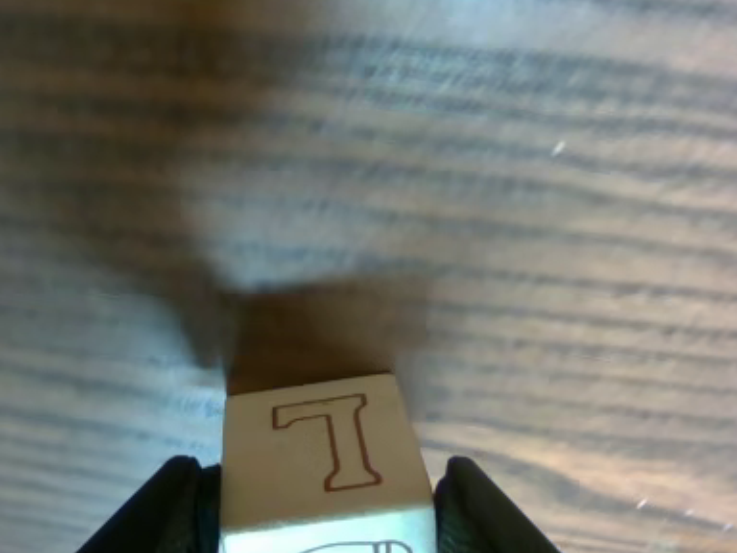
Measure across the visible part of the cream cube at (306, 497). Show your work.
True size ~ 3.0 cm
Opposite edges: (221, 500), (430, 494)
Size in the image = sqrt((430 - 221)**2 + (500 - 494)**2) = 209 px
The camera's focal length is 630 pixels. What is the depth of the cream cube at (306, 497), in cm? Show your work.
Distance = focal length * true size / size in the image = 630 * 3.0 / 209 = 9.0 cm
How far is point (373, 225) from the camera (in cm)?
10.0
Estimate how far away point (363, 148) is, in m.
0.095
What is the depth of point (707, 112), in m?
0.096
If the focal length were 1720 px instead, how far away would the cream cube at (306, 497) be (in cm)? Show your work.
Distance = focal length * true size / size in the image = 1720 * 3.0 / 209 = 24.7 cm
